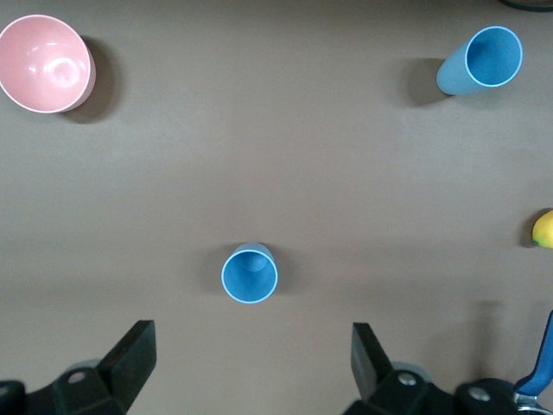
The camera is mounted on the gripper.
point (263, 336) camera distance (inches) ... 23.2
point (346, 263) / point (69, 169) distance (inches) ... 19.2
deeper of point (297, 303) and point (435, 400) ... point (297, 303)
